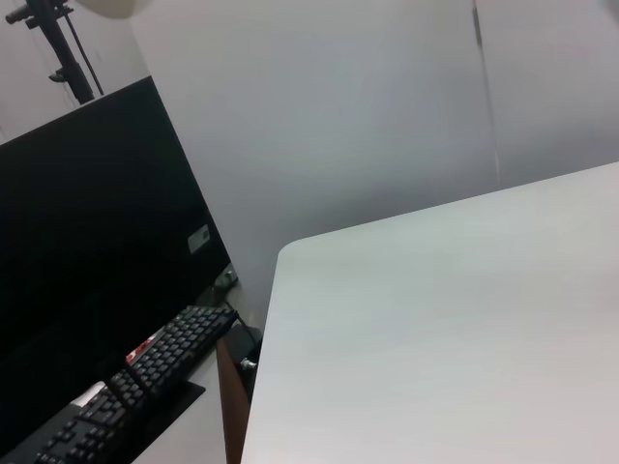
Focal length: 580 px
From where the picture was taken, the spot at pixel (78, 443) is about 0.834 m away.
The additional distance from the camera to the spot at pixel (519, 262), beyond the spot at pixel (316, 428), is 0.113 m.
From the viewpoint of this photo, the spot at pixel (205, 436) is 0.814 m away.
The camera is separated from the spot at pixel (320, 30) by 0.711 m.
The camera's distance to the spot at pixel (292, 140) comes out to 0.787 m.
The z-distance from the camera to the spot at pixel (483, 282) is 0.586 m.
